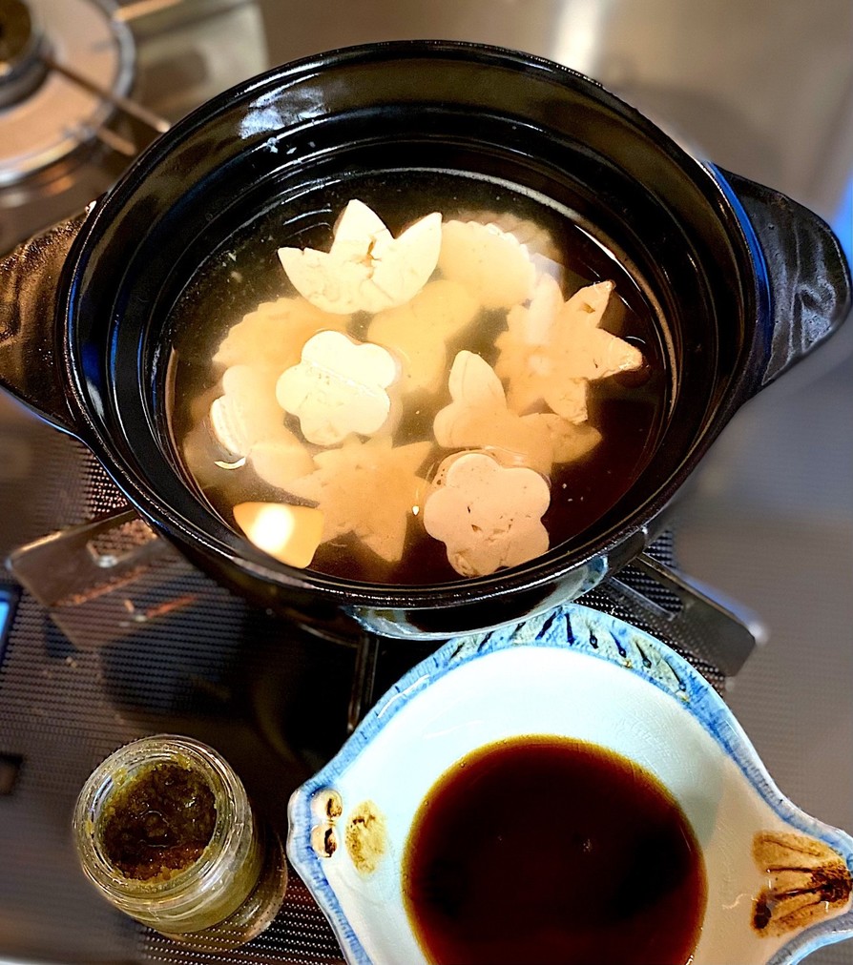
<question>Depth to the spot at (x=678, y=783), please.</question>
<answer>446 mm</answer>
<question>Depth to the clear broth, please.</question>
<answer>492 mm</answer>
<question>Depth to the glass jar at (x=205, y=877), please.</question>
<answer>423 mm</answer>
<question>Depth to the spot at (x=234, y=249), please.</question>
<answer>483 mm</answer>
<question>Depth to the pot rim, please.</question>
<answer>394 mm</answer>
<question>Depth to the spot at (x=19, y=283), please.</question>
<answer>432 mm</answer>
